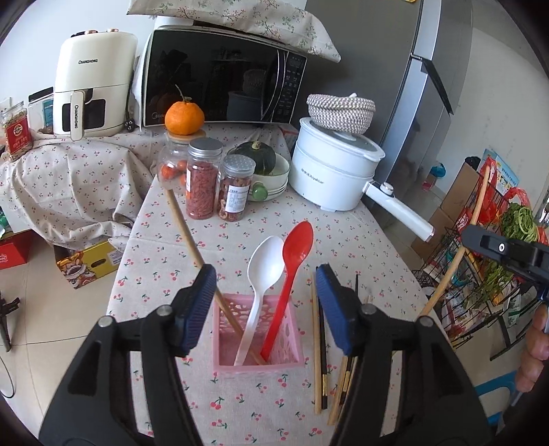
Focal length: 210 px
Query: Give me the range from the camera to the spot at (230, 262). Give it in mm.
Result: About 339 mm
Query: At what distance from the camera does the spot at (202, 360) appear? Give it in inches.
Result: About 8.2 in
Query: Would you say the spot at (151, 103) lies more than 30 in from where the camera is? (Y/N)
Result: N
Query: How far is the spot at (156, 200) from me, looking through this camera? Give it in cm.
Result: About 40.6 cm
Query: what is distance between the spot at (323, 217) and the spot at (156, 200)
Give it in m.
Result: About 0.383 m
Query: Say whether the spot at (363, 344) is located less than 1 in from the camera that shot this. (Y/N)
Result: N
